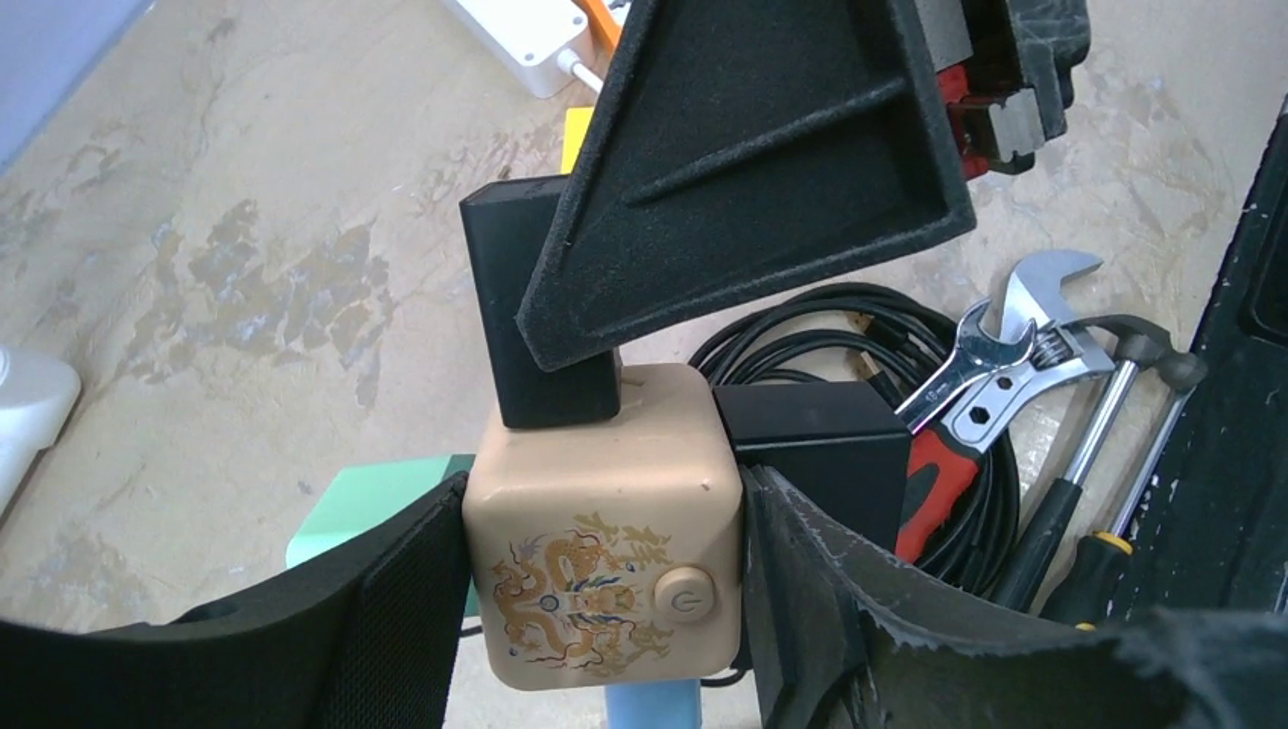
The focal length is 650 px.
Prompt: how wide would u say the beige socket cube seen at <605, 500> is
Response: 0.053 metres

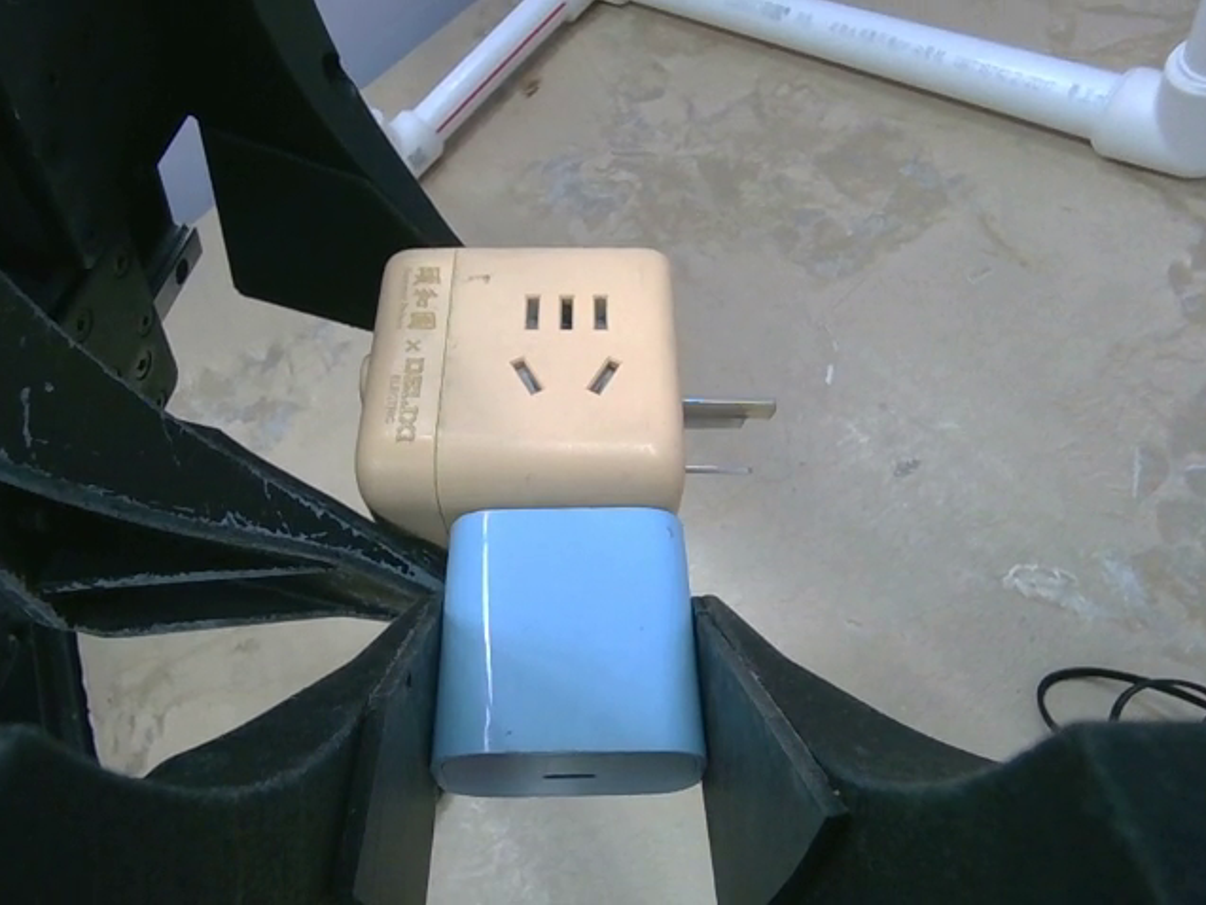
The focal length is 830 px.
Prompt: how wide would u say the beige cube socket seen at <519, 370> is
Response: 0.056 metres

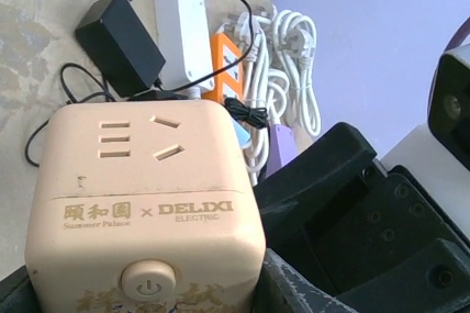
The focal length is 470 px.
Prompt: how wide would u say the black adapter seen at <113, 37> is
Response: 0.052 metres

